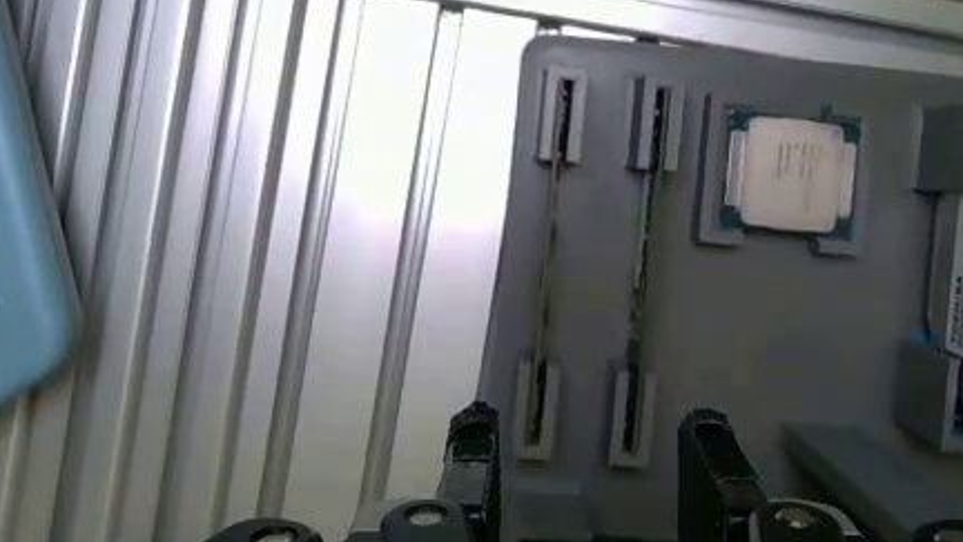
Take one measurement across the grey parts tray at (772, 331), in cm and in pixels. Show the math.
Real size ≈ 16.8 cm
Edge pixels: (498, 281), (922, 323)
Size in the image = √((922 - 498)² + (323 - 281)²) = 426 px
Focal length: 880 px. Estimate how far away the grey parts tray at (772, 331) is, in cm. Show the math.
Distance = focal length × real size / size in the image = 880 × 16.8 / 426 = 34.7 cm
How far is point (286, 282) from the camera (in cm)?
34.3
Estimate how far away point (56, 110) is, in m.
0.337
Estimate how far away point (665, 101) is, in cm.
32.0
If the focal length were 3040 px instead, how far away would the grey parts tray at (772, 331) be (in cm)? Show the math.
Distance = focal length × real size / size in the image = 3040 × 16.8 / 426 = 119.9 cm
